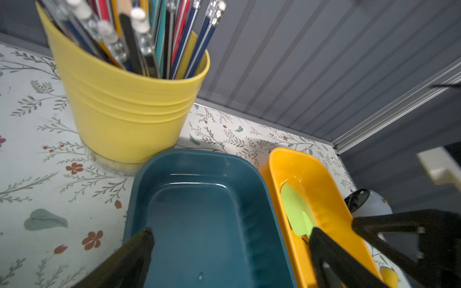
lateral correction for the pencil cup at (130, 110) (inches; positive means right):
-3
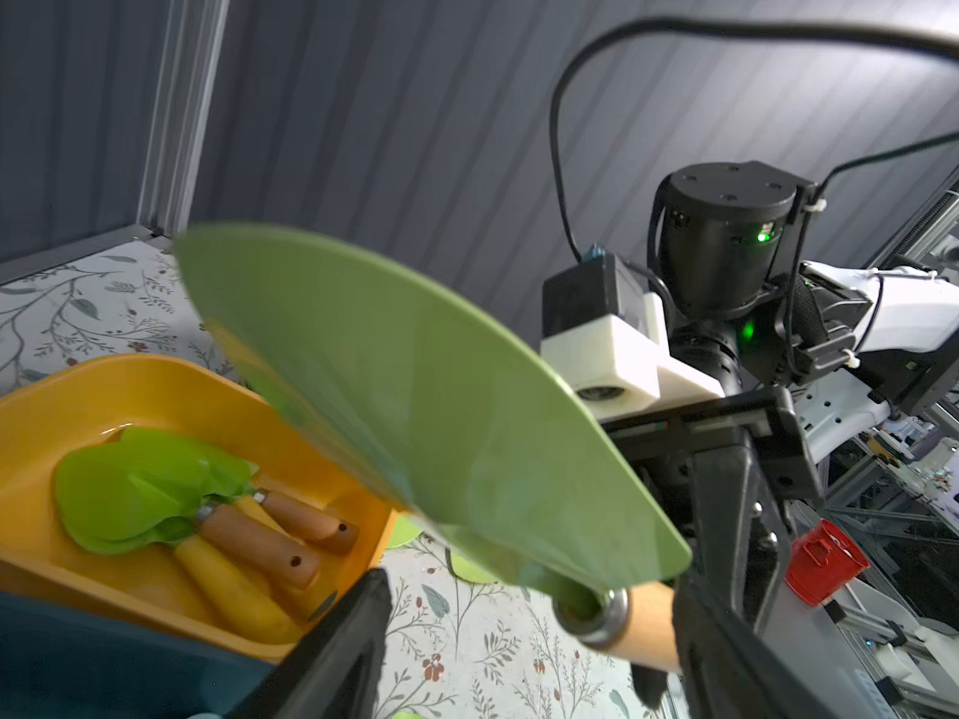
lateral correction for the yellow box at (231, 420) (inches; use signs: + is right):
-10
